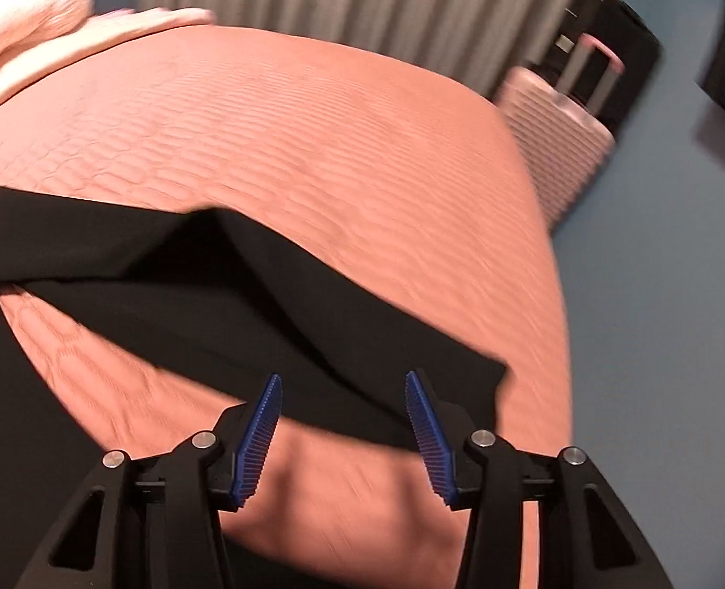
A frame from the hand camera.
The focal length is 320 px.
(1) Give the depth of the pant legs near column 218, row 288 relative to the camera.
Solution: Its depth is about 18 cm.
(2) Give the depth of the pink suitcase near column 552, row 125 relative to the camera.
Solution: Its depth is about 80 cm.
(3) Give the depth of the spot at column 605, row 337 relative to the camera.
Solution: Its depth is about 65 cm.
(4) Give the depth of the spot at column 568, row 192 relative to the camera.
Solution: Its depth is about 92 cm.
